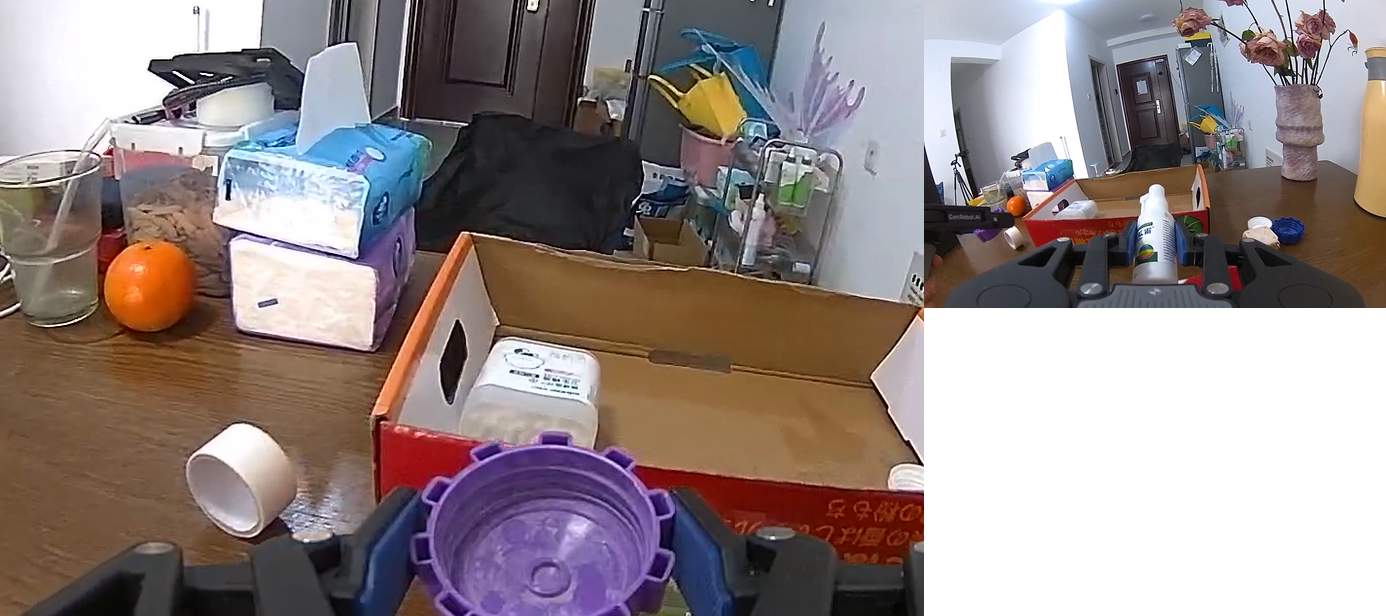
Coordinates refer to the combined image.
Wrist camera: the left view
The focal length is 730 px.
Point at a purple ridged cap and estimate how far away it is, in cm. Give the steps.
Location: (541, 553)
Opposite edges: (418, 573), (672, 532)
Size in pixels = √((672 − 418)² + (573 − 532)²) = 257 px
Actual size ≈ 4.7 cm
Depth = focal length × actual size / size in pixels = 730 × 4.7 / 257 = 13.4 cm
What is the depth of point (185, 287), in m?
0.430
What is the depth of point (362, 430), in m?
0.377
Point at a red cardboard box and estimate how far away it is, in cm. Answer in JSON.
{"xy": [746, 504], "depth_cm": 26.9}
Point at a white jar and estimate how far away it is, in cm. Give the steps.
Location: (537, 392)
Opposite edges: (472, 386), (597, 399)
Size in pixels = √((597 − 472)² + (399 − 386)²) = 126 px
Actual size ≈ 6.1 cm
Depth = focal length × actual size / size in pixels = 730 × 6.1 / 126 = 35.3 cm
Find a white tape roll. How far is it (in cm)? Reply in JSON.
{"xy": [243, 477], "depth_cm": 26.9}
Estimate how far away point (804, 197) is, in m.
1.855
